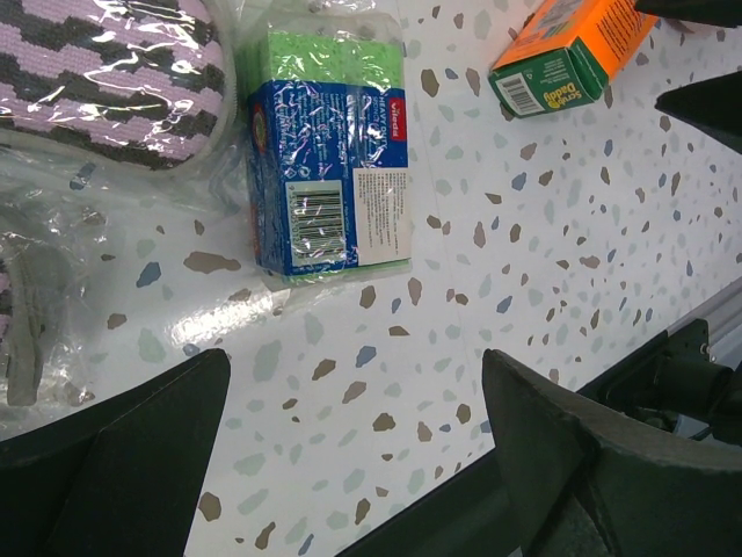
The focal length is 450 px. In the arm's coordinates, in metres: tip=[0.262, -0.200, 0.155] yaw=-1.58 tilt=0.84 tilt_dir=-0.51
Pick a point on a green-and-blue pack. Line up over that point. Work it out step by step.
Green-and-blue pack: pixel (332, 174)
Where the gripper would land: (249, 295)
Gap right in the picture ≈ 0.026 m
Gap up in the picture ≈ 0.066 m
Picture right, in the arm's axes = (cos(yaw), sin(yaw)) = (cos(-1.58), sin(-1.58)) = (-0.009, -1.000)
Picture up, in the arm's axes = (-sin(yaw), cos(yaw)) = (1.000, -0.009)
Move = gap right × picture right + gap up × picture up = 0.026 × (-0.009, -1.000) + 0.066 × (1.000, -0.009) = (0.066, -0.027) m
New position = tip + move = (0.262, -0.200) + (0.066, -0.027) = (0.328, -0.227) m
Length of the move = √(0.066² + (-0.027)²) = 0.071 m
Already lined up (within 0.02 m)? 0.071 ≥ 0.02, so no
